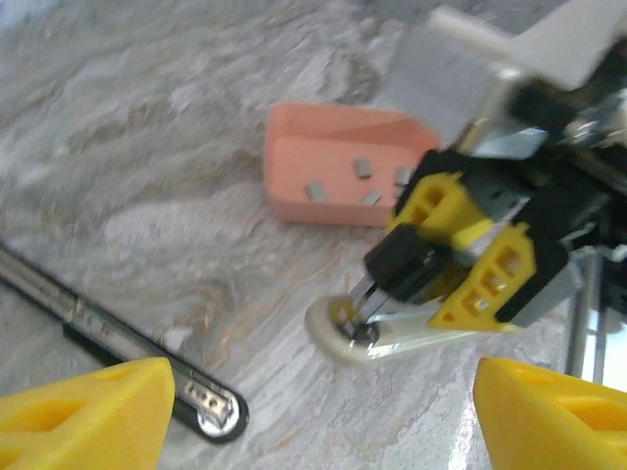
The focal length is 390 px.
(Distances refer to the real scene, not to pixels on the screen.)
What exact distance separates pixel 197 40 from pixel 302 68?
146mm

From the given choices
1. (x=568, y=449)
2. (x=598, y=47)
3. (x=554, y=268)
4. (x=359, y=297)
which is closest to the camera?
(x=568, y=449)

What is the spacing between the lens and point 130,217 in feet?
1.16

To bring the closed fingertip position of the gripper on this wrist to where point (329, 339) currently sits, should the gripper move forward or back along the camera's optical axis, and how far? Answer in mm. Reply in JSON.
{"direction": "forward", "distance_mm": 76}

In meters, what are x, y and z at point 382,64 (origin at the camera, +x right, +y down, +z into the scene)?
(0.091, -0.244, 0.544)

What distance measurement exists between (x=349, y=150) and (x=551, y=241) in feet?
1.05

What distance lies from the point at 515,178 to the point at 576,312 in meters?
0.27

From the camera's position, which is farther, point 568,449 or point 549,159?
point 549,159

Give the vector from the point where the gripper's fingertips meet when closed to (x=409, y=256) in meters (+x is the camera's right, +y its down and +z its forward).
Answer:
(0.034, -0.027, 0.055)

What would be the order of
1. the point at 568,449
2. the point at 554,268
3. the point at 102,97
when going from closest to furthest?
the point at 568,449, the point at 554,268, the point at 102,97

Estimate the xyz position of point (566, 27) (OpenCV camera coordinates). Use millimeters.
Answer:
(59, -49, 90)

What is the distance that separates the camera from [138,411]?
0.255 feet

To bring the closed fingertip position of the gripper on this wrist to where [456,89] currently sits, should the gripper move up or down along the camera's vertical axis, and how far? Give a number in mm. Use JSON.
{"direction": "up", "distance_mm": 73}

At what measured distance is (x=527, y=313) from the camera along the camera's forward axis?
0.491ft

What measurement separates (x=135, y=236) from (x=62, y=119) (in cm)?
17.6

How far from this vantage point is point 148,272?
12.85 inches

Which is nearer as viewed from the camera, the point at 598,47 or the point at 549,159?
the point at 598,47

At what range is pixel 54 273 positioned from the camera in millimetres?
314

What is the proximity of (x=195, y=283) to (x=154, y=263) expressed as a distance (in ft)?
0.13

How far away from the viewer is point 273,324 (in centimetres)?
31.8

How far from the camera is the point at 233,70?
490 mm

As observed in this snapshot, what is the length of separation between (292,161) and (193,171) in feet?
0.34

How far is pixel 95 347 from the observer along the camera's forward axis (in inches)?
10.87

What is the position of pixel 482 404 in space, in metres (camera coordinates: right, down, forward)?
(0.038, 0.039, 0.089)

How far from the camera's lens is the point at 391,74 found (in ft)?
0.38

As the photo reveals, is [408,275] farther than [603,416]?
Yes

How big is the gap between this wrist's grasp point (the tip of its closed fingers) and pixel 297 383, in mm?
218
